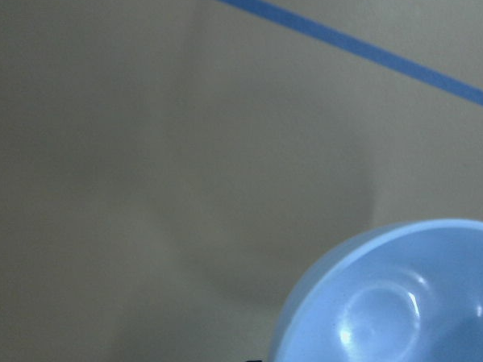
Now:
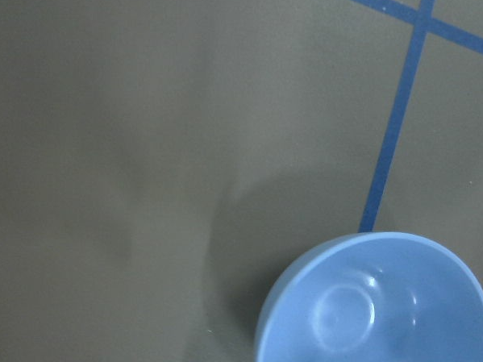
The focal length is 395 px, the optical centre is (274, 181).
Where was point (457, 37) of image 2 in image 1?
out of view
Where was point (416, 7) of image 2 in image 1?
out of view
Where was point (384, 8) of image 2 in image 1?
out of view
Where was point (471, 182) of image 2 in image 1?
out of view
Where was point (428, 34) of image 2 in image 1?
out of view
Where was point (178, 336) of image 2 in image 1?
out of view
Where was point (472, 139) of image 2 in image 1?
out of view
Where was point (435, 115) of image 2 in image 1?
out of view
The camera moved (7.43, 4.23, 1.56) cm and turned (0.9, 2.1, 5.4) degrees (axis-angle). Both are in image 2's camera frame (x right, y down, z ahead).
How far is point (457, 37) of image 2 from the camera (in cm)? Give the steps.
Match in image 1: out of view, so can't triangulate
Depth ≈ 28.2 cm
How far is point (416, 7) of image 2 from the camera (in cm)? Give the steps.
Match in image 1: out of view, so can't triangulate
Depth ≈ 27.3 cm
